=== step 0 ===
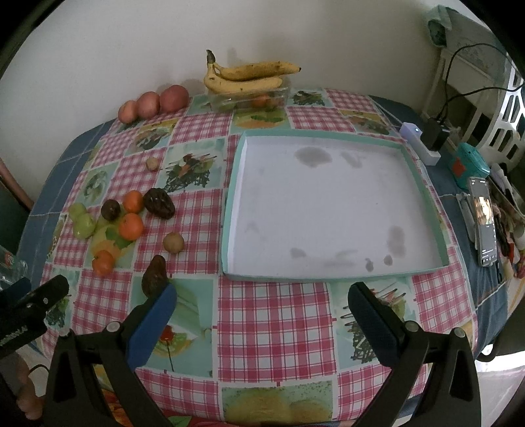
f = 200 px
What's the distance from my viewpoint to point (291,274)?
That's 22.1 cm.

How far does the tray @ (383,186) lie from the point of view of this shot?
Somewhere near 27.5 cm.

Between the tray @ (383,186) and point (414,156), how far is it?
Roughly 14.8 cm in a straight line.

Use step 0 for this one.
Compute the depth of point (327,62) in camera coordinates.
Somewhere near 39.8 cm.

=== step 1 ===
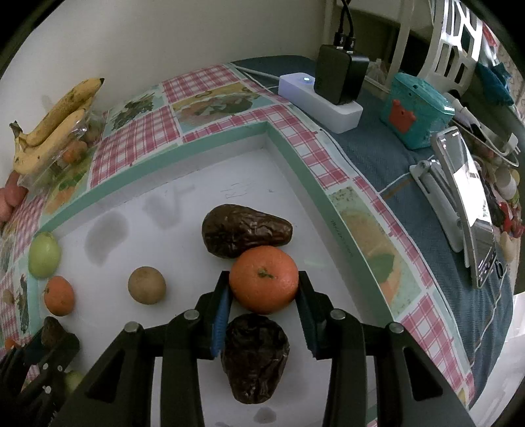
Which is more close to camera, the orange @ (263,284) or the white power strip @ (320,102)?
The orange sits closer.

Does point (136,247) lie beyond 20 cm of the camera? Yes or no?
no

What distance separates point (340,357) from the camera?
5.3 cm from the camera.

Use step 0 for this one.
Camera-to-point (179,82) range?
It's roughly 44.3 cm from the lens.

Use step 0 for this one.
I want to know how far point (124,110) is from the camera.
About 40.3 cm from the camera.

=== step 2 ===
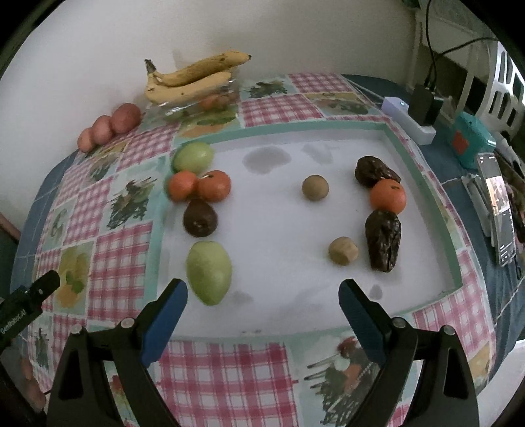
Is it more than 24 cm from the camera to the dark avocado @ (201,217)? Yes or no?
no

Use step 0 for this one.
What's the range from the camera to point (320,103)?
It's 41.5 cm away.

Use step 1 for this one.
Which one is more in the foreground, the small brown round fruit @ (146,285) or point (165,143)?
That's the small brown round fruit @ (146,285).

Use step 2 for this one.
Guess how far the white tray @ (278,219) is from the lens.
Its depth is about 20.1 cm.

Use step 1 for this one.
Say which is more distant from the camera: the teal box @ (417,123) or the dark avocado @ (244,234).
The teal box.

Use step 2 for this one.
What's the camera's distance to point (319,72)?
Its depth is about 39.3 cm.

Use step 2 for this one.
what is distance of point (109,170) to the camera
Looks like 29.9 cm.

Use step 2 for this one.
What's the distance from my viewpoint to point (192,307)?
That's 16.9 cm.

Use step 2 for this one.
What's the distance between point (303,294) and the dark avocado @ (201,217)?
Straight line: 11.6 cm.

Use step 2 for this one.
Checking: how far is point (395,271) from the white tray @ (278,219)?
Best guess: 13.0 cm.

